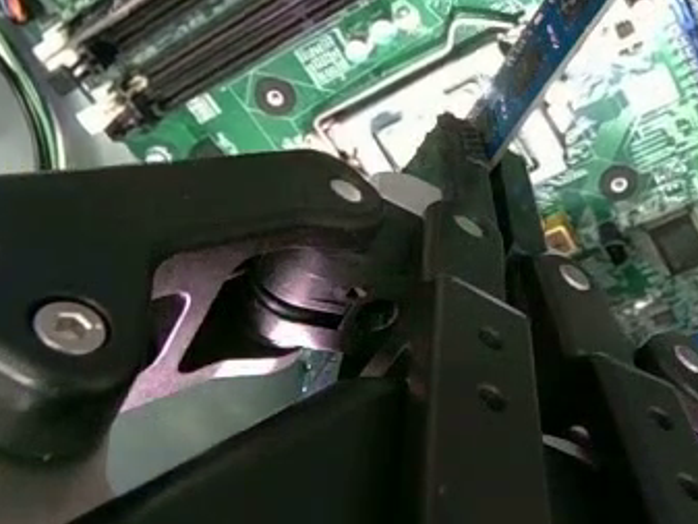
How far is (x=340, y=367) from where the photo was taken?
4.55 inches

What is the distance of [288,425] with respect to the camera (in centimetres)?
8.1

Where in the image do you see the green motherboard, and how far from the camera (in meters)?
(433,1), 0.218 meters

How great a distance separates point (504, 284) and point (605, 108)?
0.441 ft

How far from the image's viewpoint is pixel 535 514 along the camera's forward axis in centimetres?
7.3

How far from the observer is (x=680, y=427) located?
9.5 centimetres

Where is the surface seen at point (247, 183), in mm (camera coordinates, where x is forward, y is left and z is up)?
(106, 13, 10)

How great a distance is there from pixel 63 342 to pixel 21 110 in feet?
0.70

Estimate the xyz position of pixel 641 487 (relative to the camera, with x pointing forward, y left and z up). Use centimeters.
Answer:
(8.3, -3.0, -2.3)

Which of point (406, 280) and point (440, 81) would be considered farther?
point (440, 81)

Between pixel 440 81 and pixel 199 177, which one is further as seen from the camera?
pixel 440 81

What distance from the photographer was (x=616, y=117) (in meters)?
0.23

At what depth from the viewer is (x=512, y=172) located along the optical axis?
0.15 m

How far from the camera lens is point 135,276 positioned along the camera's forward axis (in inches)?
3.30

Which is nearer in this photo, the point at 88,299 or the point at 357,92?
the point at 88,299

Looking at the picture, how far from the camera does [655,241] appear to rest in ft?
0.83

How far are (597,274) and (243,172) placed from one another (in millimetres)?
184

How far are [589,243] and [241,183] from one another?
0.18 metres
